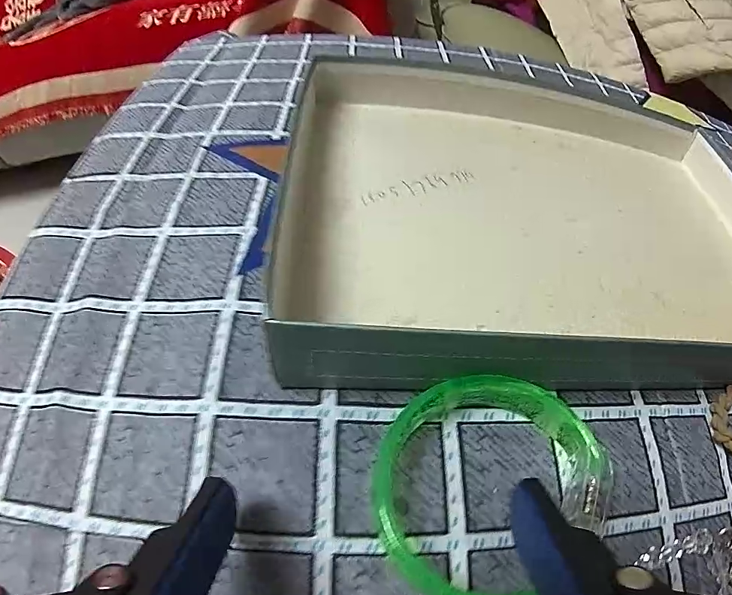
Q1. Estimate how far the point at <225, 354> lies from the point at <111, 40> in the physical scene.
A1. 100.3 centimeters

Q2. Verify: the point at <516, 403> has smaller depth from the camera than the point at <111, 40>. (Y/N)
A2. Y

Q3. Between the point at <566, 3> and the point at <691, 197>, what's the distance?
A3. 55.3 centimeters

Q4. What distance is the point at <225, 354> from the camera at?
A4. 15.7 centimeters

